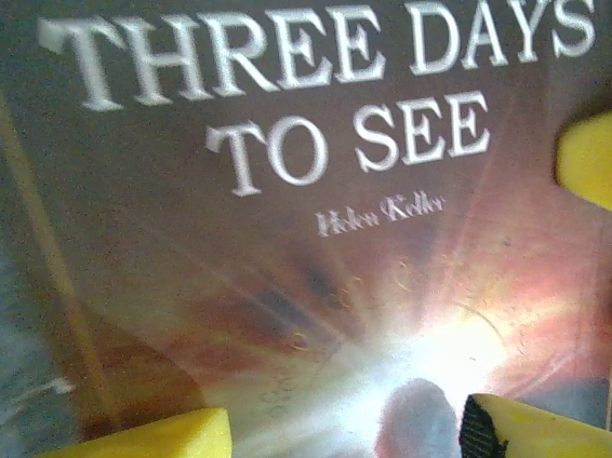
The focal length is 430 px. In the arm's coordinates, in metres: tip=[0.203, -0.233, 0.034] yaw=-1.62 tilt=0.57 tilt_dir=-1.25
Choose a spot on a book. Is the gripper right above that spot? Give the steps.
Book: pixel (292, 216)
Spot straight below the gripper: (316, 387)
Offset right in the image ≈ -0.005 m
Offset up in the image ≈ 0.043 m
Image right, in the arm's axes = (cos(yaw), sin(yaw)) = (cos(-1.62), sin(-1.62)) = (-0.049, -0.999)
Image up, in the arm's axes = (-sin(yaw), cos(yaw)) = (0.999, -0.049)
Move = offset right * image right + offset up * image up = -0.005 * (-0.049, -0.999) + 0.043 * (0.999, -0.049) = (0.043, 0.003) m
New position = tip + move = (0.203, -0.233) + (0.043, 0.003) = (0.246, -0.230) m
Length of the move = sqrt(0.043^2 + 0.003^2) = 0.043 m
Lined up (within 0.02 m)? 0.043 >= 0.02, so no
